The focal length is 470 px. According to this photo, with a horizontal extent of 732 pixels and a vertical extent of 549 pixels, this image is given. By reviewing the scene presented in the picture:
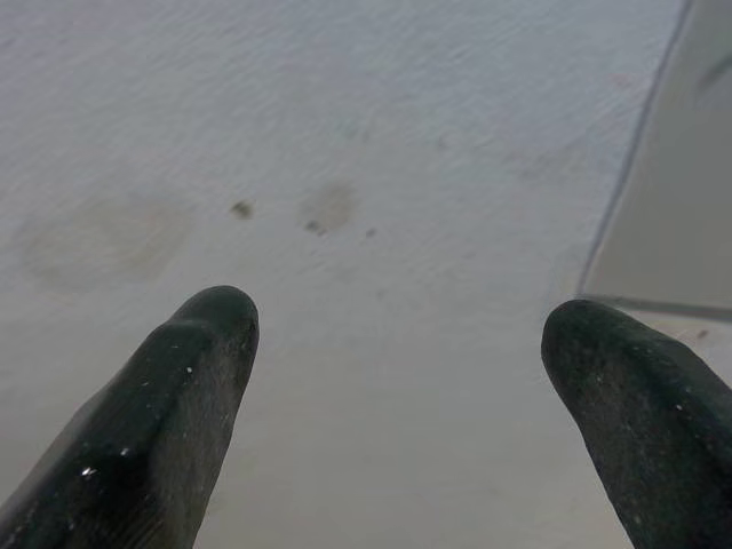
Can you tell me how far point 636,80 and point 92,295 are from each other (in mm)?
279

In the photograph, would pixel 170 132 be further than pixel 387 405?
No

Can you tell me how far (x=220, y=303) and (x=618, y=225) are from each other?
0.22m

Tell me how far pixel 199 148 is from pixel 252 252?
0.174 feet

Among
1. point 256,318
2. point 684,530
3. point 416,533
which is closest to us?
point 684,530

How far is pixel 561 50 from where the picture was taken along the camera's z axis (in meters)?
0.21

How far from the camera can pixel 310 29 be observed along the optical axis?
19.0 cm

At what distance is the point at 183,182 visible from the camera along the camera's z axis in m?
0.21

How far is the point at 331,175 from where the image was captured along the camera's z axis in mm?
215

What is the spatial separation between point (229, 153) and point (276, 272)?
0.06 m

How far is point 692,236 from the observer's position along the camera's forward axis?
9.81 inches

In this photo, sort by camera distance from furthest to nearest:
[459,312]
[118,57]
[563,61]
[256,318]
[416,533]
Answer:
1. [416,533]
2. [459,312]
3. [563,61]
4. [118,57]
5. [256,318]

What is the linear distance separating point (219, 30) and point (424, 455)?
256 millimetres

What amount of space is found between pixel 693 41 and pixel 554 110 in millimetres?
69

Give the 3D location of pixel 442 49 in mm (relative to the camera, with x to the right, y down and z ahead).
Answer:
(31, -96, 199)

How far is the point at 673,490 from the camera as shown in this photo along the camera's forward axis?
6.4cm

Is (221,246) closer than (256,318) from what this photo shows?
No

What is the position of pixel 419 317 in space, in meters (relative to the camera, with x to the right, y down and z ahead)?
(0.027, 0.024, 0.251)

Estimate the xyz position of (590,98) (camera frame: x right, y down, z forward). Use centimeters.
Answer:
(10.4, -8.2, 21.6)

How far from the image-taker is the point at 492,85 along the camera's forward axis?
208mm

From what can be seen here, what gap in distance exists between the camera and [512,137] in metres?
0.22

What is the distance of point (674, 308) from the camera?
267 mm

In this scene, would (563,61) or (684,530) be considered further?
(563,61)
